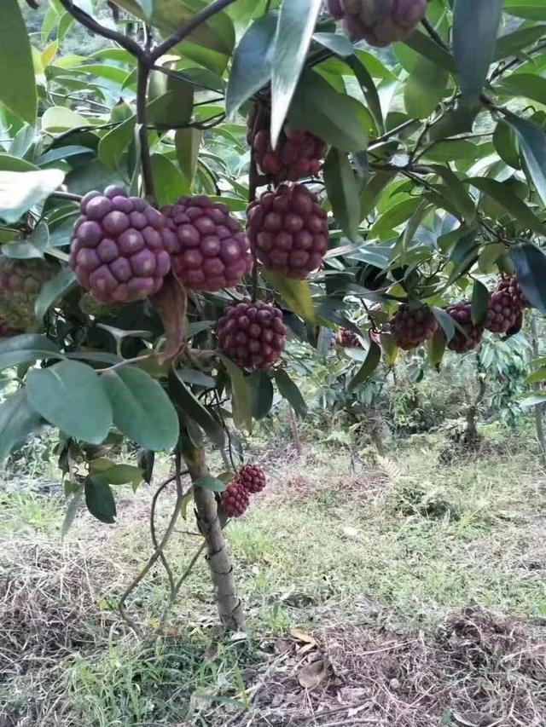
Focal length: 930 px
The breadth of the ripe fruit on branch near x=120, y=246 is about 3.8 inches.
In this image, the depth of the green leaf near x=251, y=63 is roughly 31.9 inches.
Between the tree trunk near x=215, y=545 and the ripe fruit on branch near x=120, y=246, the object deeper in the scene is the tree trunk.
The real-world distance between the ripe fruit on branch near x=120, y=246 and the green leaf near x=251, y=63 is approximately 7.8 inches.
